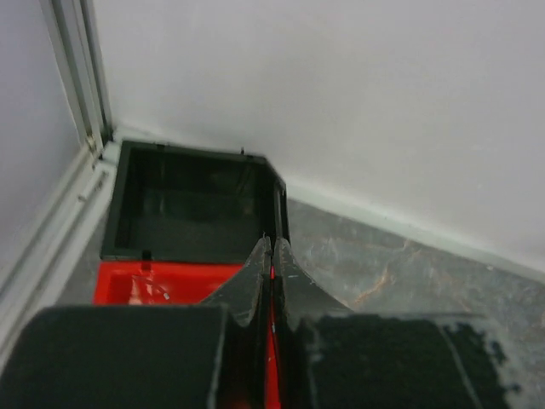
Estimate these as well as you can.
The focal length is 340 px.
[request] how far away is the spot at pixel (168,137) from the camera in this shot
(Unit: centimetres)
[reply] 42.9 centimetres
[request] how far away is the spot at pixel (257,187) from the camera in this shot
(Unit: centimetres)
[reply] 39.1 centimetres
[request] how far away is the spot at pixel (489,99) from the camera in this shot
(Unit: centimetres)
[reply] 30.6 centimetres
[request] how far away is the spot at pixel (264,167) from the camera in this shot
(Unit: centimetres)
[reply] 36.3 centimetres
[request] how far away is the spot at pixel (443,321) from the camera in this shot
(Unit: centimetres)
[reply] 3.3 centimetres
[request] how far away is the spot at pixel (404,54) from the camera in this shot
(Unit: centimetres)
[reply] 28.6 centimetres
